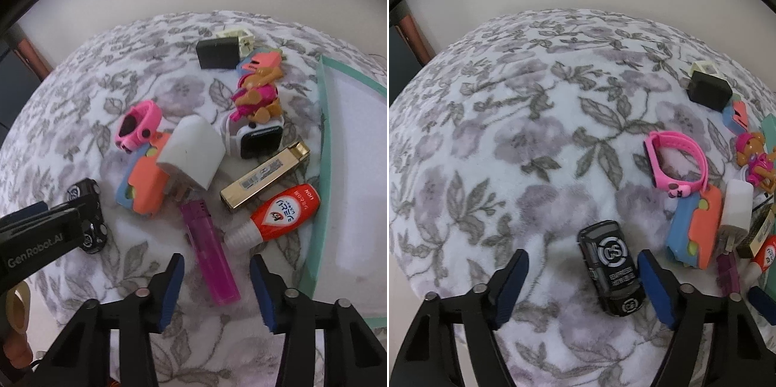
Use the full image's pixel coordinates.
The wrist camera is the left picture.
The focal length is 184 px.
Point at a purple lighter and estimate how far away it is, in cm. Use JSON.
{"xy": [209, 250], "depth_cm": 12.7}
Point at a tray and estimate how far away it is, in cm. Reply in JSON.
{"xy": [325, 166], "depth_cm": 12.5}
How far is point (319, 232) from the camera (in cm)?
11.4
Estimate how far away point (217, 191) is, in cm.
14.7
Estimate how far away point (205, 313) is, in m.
0.126
